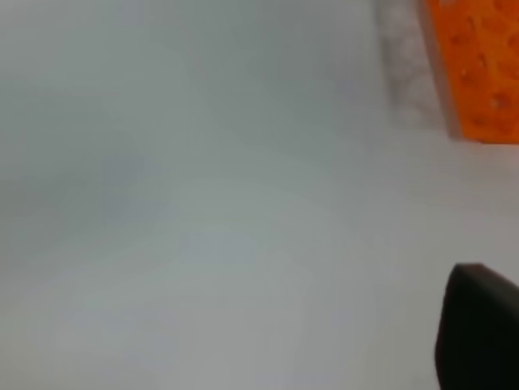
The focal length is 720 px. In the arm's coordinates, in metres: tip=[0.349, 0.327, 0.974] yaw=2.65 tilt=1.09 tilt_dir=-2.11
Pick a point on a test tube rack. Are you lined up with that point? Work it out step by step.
Test tube rack: pixel (500, 65)
Spot straight below the gripper: below the image
Error right in the image ≈ 0.215 m
Error up in the image ≈ 0.270 m
Image right, in the arm's axes = (cos(yaw), sin(yaw)) = (cos(2.65), sin(2.65)) = (-0.882, 0.472)
Image up, in the arm's axes = (-sin(yaw), cos(yaw)) = (-0.472, -0.882)
Move = error right * image right + error up * image up = 0.215 * (-0.882, 0.472) + 0.270 * (-0.472, -0.882) = (-0.317, -0.137) m
Goal = tip + move = (0.349, 0.327) + (-0.317, -0.137) = (0.032, 0.190) m
Distance to move = sqrt((-0.317)^2 + (-0.137)^2) = 0.345 m
Lined up (within 0.02 m)? 0.345 >= 0.02, so no
